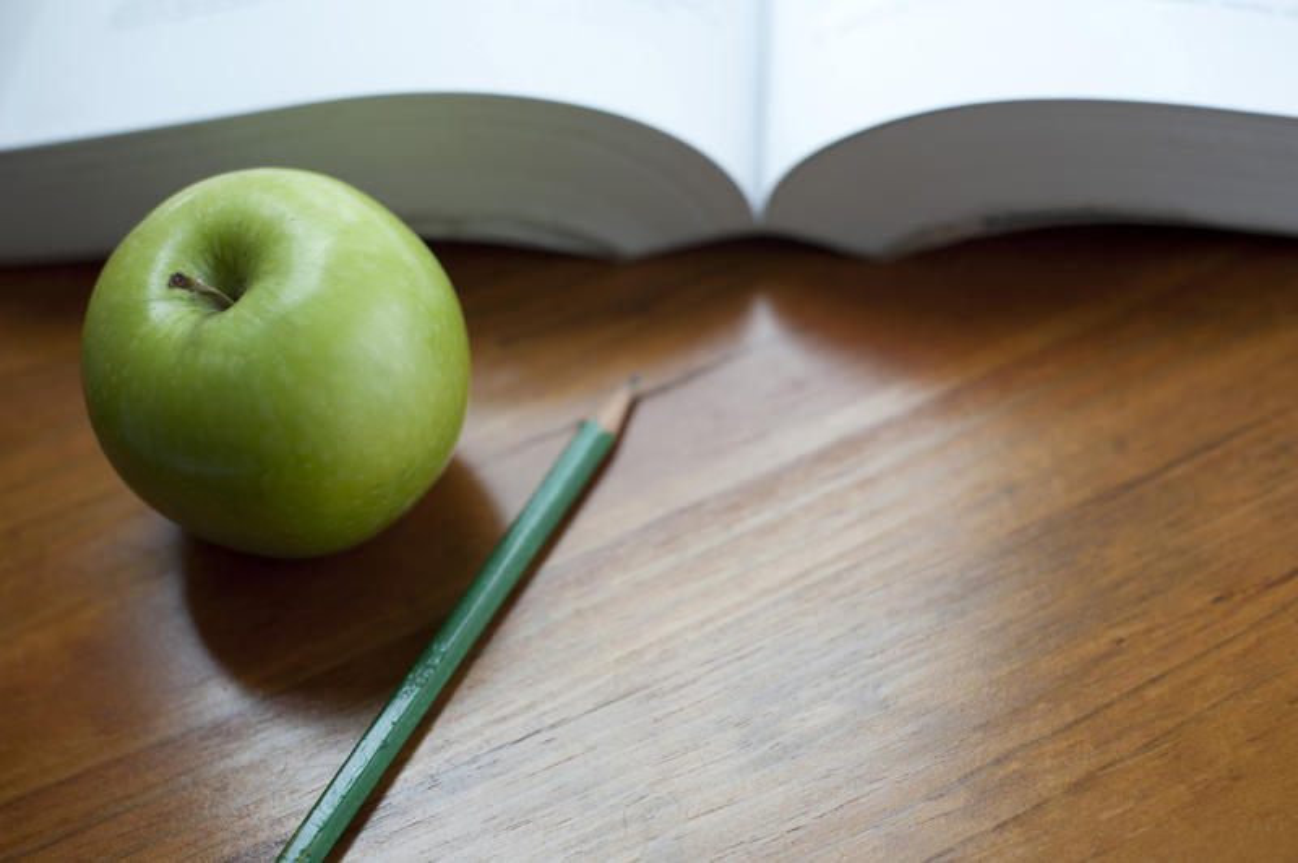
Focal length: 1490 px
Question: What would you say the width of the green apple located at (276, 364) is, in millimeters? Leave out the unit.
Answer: 75

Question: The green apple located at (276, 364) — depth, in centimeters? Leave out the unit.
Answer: 27.6

